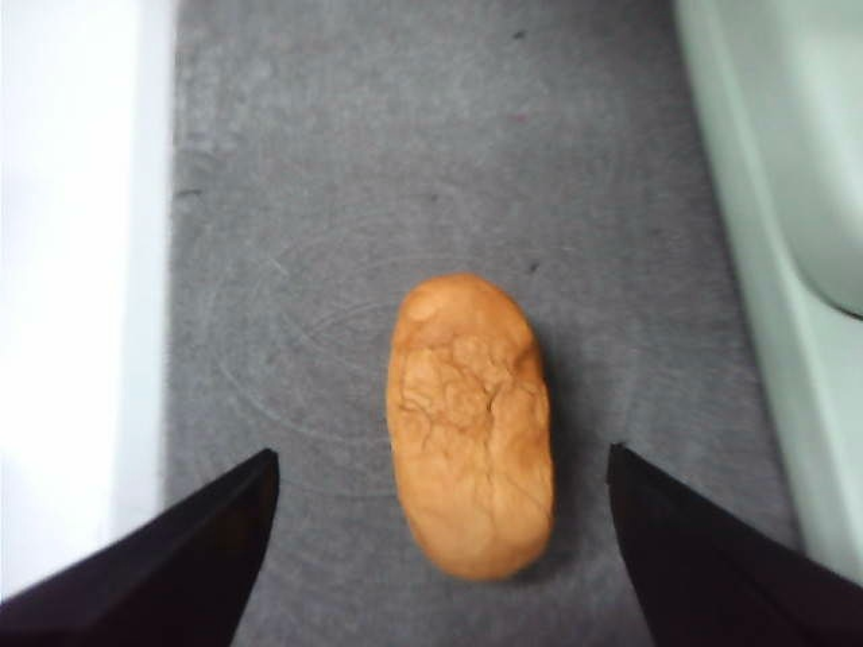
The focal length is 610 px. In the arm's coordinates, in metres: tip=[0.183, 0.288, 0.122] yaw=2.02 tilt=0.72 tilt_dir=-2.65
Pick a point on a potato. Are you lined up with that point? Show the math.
Potato: at (465, 387)
Where the gripper would land, going straight down: (449, 489)
Error right in the picture ≈ 0.004 m
Error up in the picture ≈ 0.029 m
Picture right, in the arm's axes = (cos(yaw), sin(yaw)) = (cos(2.02), sin(2.02)) = (-0.434, 0.901)
Picture up, in the arm's axes = (-sin(yaw), cos(yaw)) = (-0.901, -0.434)
Move = error right · picture right + error up · picture up = 0.004 · (-0.434, 0.901) + 0.029 · (-0.901, -0.434) = (-0.028, -0.009) m
Target = tip + move = (0.183, 0.288) + (-0.028, -0.009) = (0.155, 0.279) m
Length of the move = √((-0.028)² + (-0.009)²) = 0.029 m
Lined up (within 0.02 m)? 0.029 ≥ 0.02, so no
